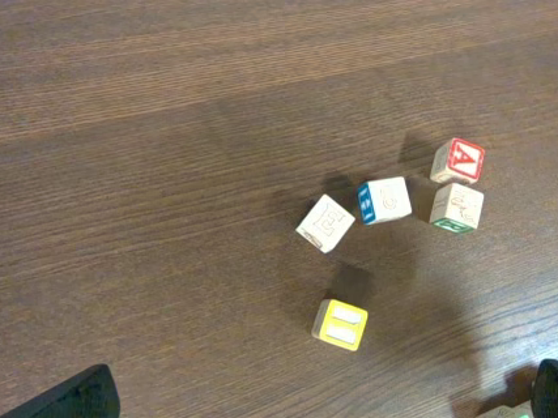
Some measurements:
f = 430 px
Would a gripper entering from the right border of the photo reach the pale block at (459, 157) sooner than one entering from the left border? yes
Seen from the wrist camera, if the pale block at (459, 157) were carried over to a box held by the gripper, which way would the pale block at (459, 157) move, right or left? left
